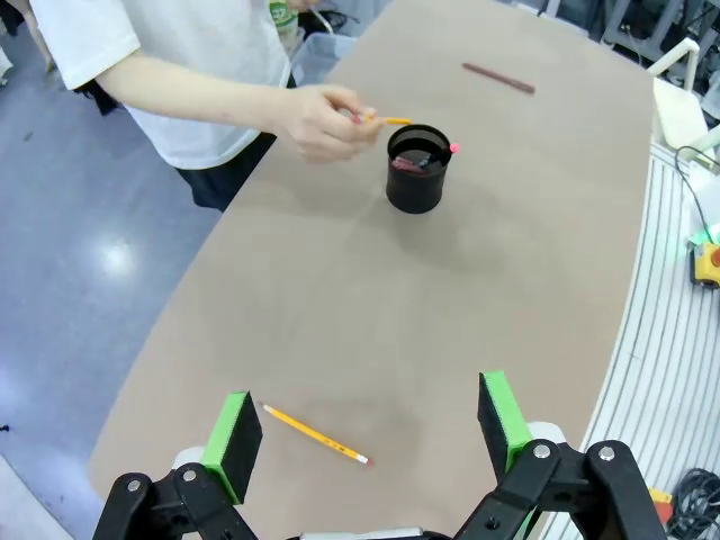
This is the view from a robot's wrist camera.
The distance between the lens and the surface at (459, 34) is seventy-one centimetres.
The real-world distance between the surface at (601, 386) and the surface at (471, 146) is approximately forty-one centimetres.
Of the surface at (601, 386) and the surface at (477, 174), the one in front from the camera's view is the surface at (601, 386).
Of the two, the surface at (378, 420) and the surface at (338, 45), the farther is the surface at (338, 45).
The estimated depth of the surface at (245, 16) from the camera is fifty-eight centimetres.
The surface at (459, 34) and the surface at (477, 174) are thirty-five centimetres apart.
The straight-line distance between the surface at (245, 16) and the surface at (378, 420) is sixty-seven centimetres.
Relative to the camera, the surface at (471, 146) sits at a depth of sixty-one centimetres.
